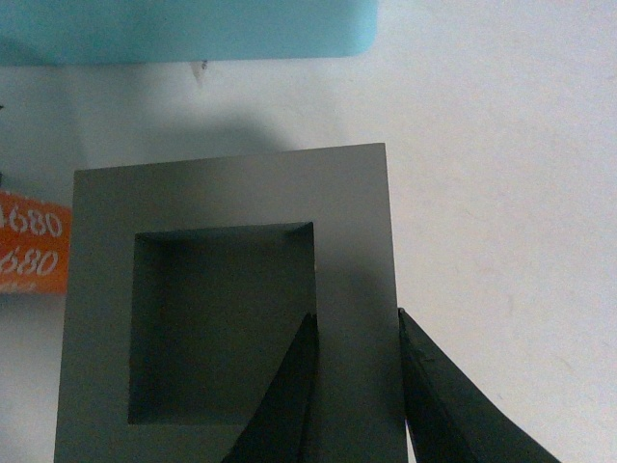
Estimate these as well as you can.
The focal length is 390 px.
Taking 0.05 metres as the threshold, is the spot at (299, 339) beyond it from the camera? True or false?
true
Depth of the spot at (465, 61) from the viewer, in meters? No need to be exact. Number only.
0.20
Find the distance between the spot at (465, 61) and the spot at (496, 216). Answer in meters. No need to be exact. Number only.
0.08
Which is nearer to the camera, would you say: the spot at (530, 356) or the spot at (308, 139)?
spot at (530, 356)
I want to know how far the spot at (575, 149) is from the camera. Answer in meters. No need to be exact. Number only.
0.18
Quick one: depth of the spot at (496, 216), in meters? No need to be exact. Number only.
0.18
